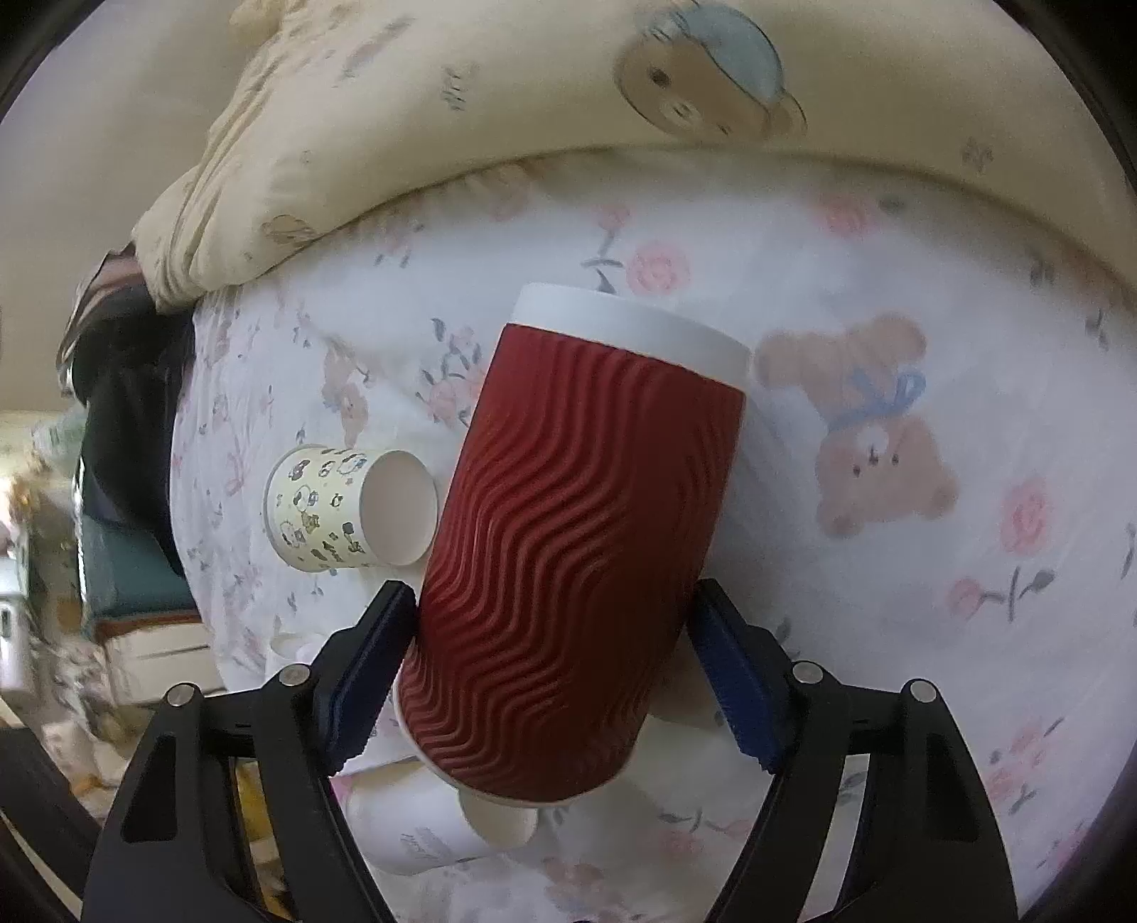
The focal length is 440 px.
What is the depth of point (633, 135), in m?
0.109
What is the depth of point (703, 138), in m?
0.098
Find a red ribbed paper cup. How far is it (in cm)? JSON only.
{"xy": [597, 453], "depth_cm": 7.9}
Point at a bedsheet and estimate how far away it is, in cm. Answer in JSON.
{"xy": [878, 565], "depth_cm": 9.4}
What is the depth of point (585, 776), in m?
0.093
